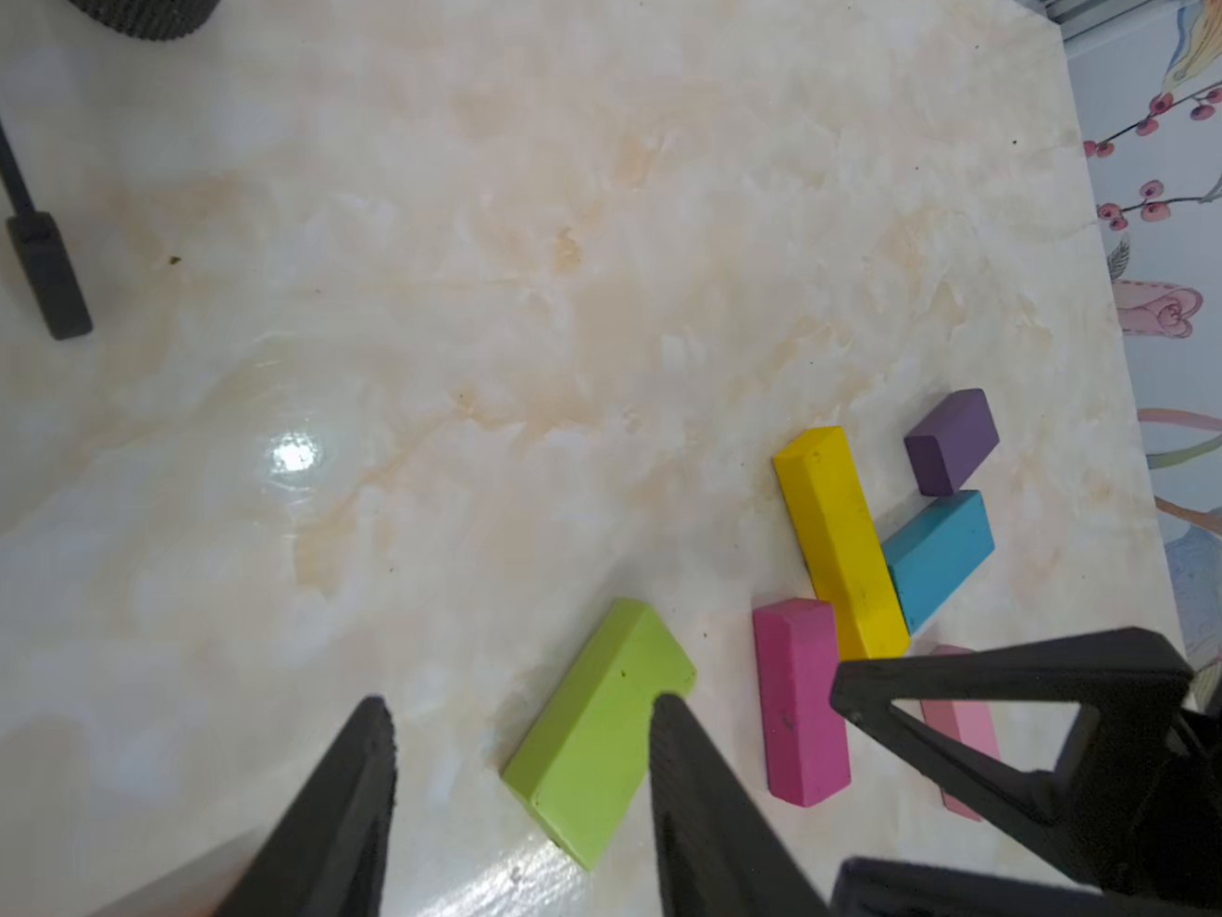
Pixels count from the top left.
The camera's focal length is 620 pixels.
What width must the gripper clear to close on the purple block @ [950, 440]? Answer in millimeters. Around 35 millimeters.
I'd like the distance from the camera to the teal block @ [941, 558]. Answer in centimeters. Around 27.9 centimeters.
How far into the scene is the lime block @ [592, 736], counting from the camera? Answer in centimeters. Around 17.0 centimeters.
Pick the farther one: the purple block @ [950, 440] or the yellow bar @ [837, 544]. The purple block.
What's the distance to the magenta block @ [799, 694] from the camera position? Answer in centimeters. Around 21.6 centimeters.
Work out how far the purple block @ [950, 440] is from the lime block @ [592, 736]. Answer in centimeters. Around 23.3 centimeters.
